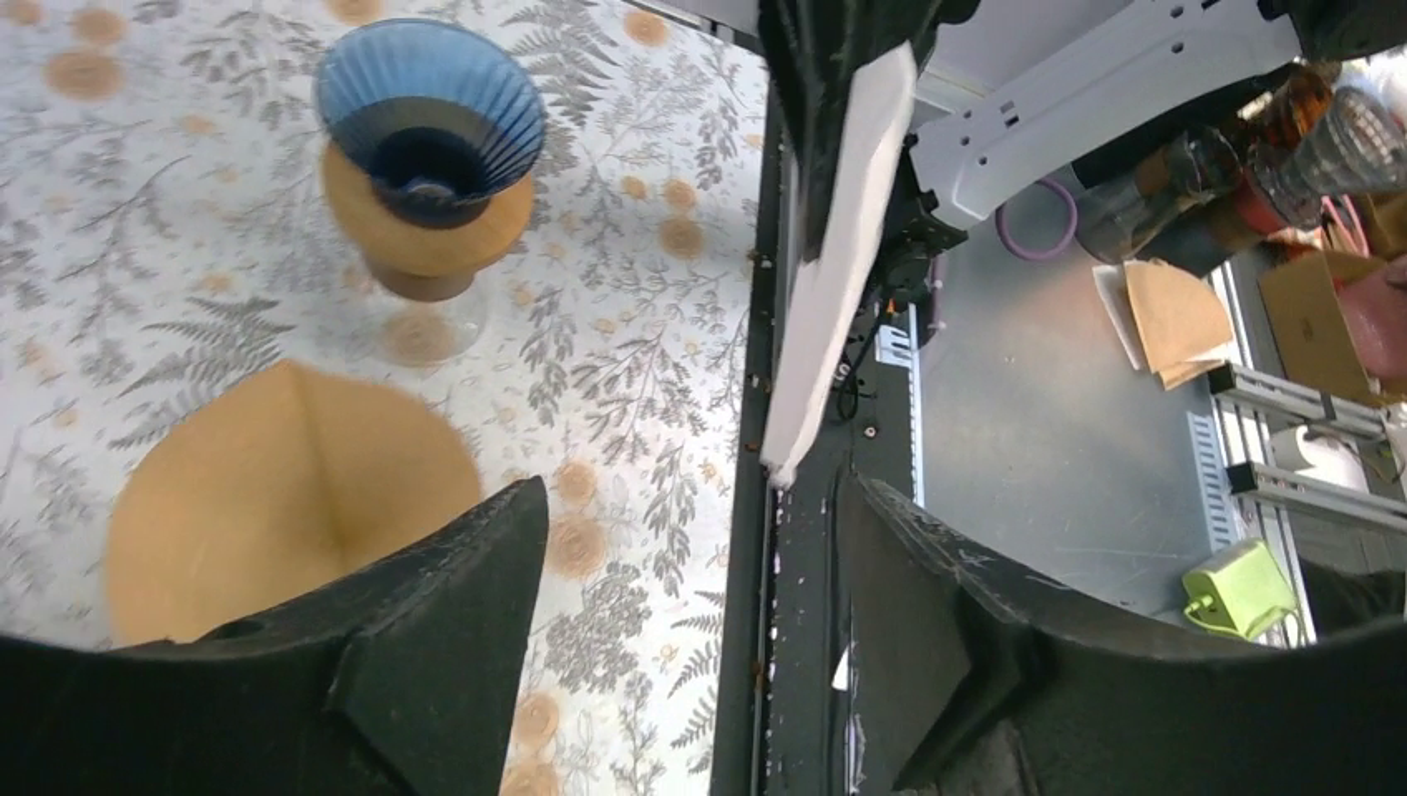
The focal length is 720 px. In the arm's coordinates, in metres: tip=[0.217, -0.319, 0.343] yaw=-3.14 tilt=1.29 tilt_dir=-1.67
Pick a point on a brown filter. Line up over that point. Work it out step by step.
Brown filter: pixel (314, 471)
Going straight down, the gripper lands at: (517, 633)
Gap right in the image ~ -0.099 m
Gap up in the image ~ 0.039 m
Image right, in the arm's axes = (cos(yaw), sin(yaw)) = (cos(-3.14), sin(-3.14)) = (-1.000, -0.002)
Image up, in the arm's axes = (-sin(yaw), cos(yaw)) = (0.002, -1.000)
Move = gap right * image right + gap up * image up = -0.099 * (-1.000, -0.002) + 0.039 * (0.002, -1.000) = (0.099, -0.039) m
Target = tip + move = (0.217, -0.319) + (0.099, -0.039) = (0.316, -0.358) m
Length of the move = sqrt(0.099**2 + (-0.039)**2) = 0.106 m
Lined up before moving (within 0.02 m)? 0.106 >= 0.02, so no
